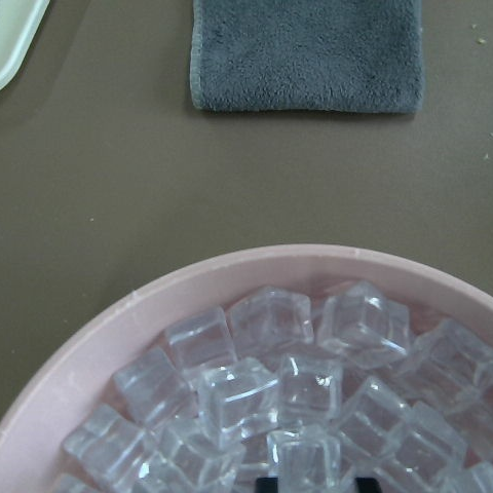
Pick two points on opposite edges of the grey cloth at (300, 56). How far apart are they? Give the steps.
True size ≈ 12.1 cm
Edges: (191, 56), (421, 56)
Size in pixels = 421 - 191 = 230 px
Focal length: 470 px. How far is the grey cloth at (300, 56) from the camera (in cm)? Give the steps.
Depth = focal length · true size / size in pixels = 470 · 12.1 / 230 = 24.7 cm
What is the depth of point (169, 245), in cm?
24.8
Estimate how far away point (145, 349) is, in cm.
17.2
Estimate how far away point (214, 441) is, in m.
0.168
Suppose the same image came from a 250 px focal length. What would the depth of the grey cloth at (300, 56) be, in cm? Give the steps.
Depth = focal length · true size / size in pixels = 250 · 12.1 / 230 = 13.2 cm
